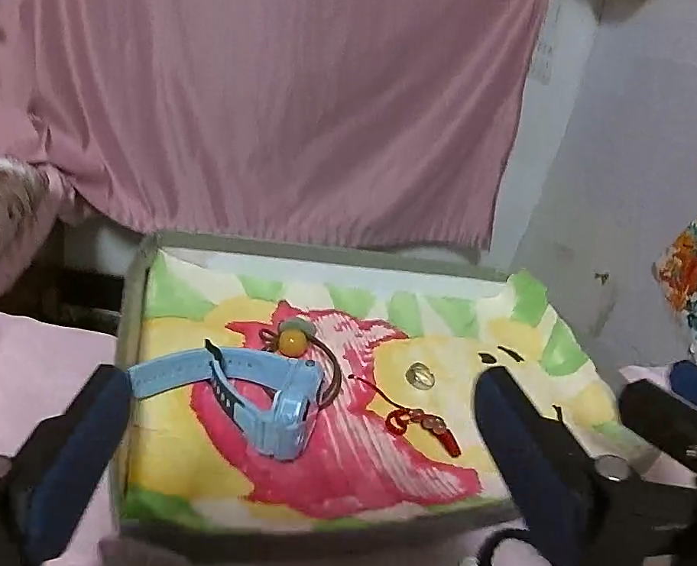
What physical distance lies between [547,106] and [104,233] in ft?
4.364

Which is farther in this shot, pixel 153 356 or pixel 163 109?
pixel 163 109

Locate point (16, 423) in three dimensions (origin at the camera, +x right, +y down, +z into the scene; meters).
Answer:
(-0.163, 0.075, 0.185)

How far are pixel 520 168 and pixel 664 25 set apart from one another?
0.636 metres

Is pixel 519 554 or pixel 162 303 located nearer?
pixel 519 554

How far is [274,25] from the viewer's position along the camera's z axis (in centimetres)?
97.5

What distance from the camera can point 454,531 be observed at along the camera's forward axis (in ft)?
0.668

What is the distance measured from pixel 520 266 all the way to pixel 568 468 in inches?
59.69

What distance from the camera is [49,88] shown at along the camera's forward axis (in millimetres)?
909

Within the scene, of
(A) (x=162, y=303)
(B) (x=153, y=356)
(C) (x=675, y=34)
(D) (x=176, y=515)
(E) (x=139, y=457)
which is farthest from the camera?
(C) (x=675, y=34)

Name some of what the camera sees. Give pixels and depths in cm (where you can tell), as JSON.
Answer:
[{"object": "shallow tray", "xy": [128, 324], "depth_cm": 24.3}, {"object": "yellow bead", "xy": [292, 341], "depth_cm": 29.3}, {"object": "red beaded charm", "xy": [449, 441], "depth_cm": 26.7}, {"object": "clear round stone", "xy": [419, 375]}, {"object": "blue watch", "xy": [269, 400]}]

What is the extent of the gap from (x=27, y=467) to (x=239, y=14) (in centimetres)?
111.4

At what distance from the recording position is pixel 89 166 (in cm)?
102.9

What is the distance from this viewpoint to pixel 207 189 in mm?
1154

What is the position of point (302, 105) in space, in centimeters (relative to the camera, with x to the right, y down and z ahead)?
(-10.9, -43.6, 109.5)

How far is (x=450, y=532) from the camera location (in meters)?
0.204

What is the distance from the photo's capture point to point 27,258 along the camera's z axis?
0.770 metres

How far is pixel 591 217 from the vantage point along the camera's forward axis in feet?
3.984
